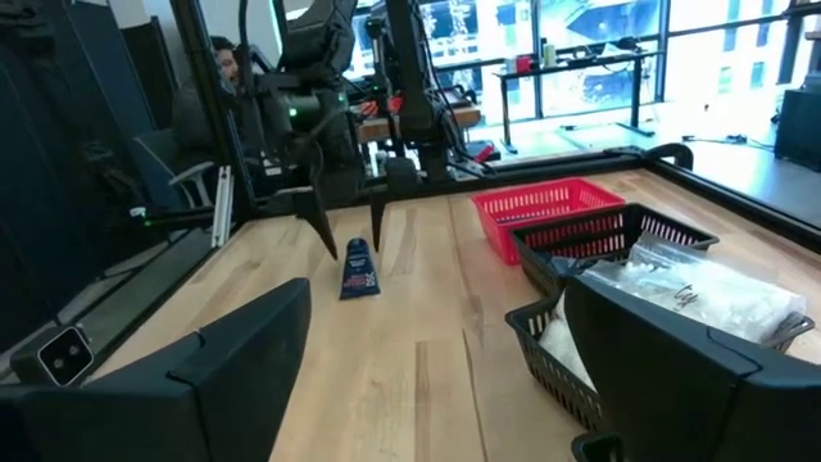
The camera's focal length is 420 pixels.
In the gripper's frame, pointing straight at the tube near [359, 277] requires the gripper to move down.
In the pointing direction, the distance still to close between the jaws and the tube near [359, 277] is 34.6 centimetres.
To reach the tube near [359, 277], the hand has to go left.
